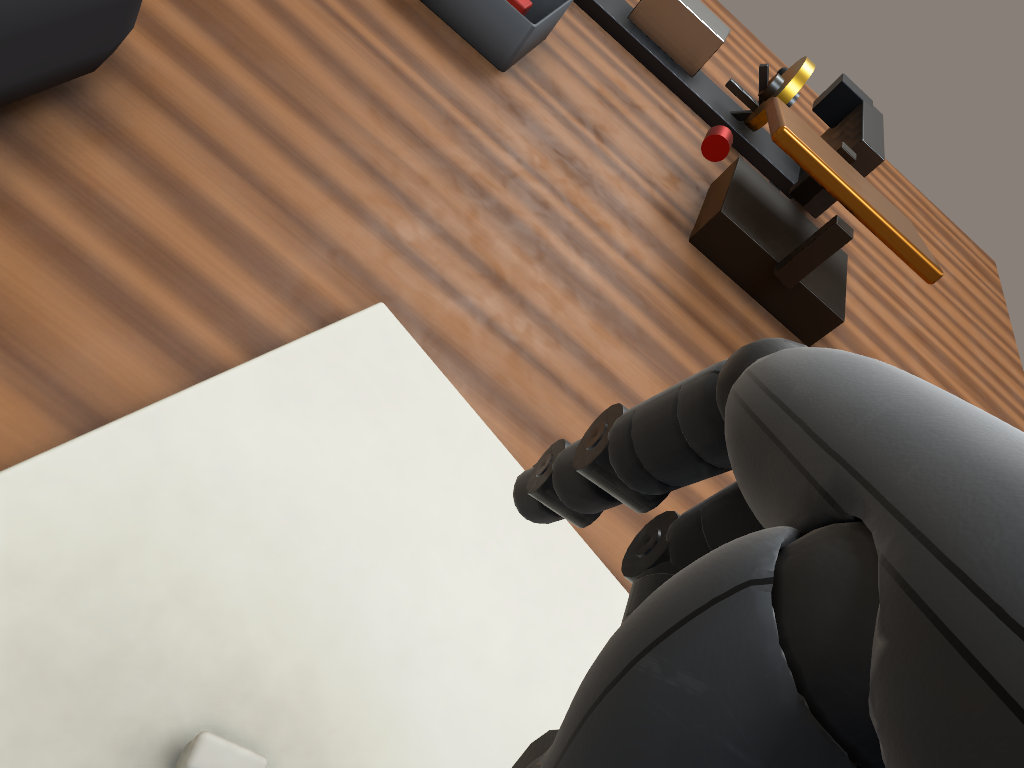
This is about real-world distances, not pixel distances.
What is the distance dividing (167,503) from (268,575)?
5.7 cm

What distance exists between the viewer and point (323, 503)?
1.404 feet

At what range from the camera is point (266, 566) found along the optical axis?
0.391m

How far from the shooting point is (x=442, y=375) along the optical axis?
0.531 m

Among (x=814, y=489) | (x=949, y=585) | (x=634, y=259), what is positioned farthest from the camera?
(x=634, y=259)

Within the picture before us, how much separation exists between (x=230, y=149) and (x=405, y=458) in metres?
0.253

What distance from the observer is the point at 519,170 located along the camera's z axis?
76.2 centimetres

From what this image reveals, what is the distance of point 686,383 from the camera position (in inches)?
5.87

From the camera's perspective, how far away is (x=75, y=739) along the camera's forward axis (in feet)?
1.017

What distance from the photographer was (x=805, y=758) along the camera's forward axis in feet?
0.256

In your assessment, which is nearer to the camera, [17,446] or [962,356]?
[17,446]

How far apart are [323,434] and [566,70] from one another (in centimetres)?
65.2

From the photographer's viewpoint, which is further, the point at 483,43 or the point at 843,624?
the point at 483,43

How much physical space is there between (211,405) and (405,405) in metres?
0.118

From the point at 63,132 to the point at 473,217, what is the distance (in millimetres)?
302

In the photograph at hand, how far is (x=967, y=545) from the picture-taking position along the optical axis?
0.230 feet

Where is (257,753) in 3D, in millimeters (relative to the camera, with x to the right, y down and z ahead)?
(-100, 145, 323)

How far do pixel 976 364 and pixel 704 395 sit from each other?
1.236 m

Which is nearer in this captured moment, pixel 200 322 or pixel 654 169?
pixel 200 322

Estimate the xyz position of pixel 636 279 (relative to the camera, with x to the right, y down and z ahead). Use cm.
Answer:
(11.7, -9.8, 77.3)

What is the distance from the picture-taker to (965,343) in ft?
4.008

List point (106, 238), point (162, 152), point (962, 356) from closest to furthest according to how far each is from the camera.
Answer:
point (106, 238) < point (162, 152) < point (962, 356)

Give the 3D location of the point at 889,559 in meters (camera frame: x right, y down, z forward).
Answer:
(0.035, 0.016, 0.076)
